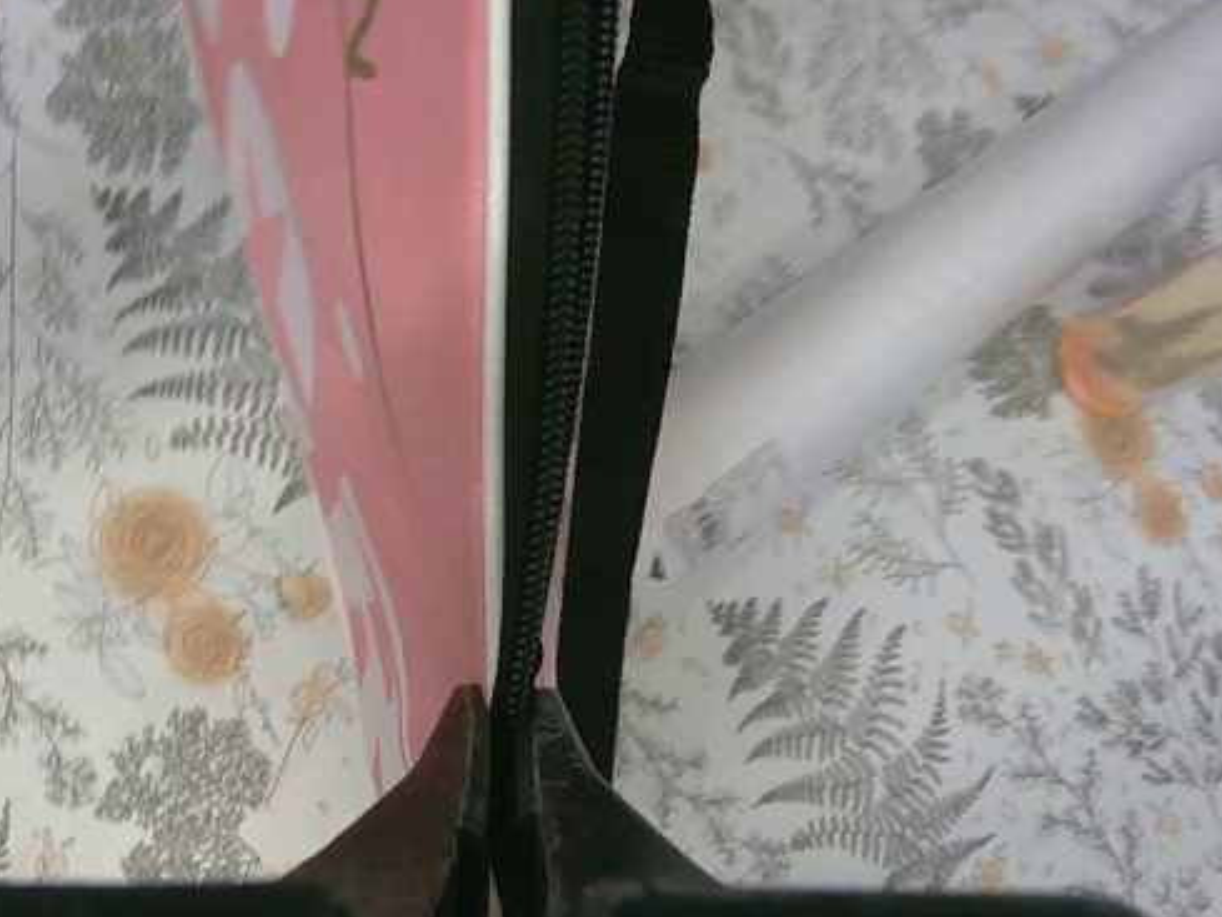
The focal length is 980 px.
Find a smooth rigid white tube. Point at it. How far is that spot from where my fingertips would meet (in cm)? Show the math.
Where the fingertips would meet: pixel (500, 715), depth ~ 14.9 cm
Smooth rigid white tube: pixel (953, 278), depth ~ 37.0 cm
Forward = object depth - fingertip depth = 37.0 - 14.9 = 22.1 cm
Right of the fingertips ~ 17.0 cm
Down from the fingertips ~ -13.7 cm
Straight-line distance = sqrt(forward**2 + right**2 + down**2) = sqrt(22.1**2 + 17.0**2 + (-13.7)**2) = 31.1 cm
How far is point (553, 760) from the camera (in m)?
0.110
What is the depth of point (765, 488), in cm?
34.4
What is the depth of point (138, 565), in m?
0.352
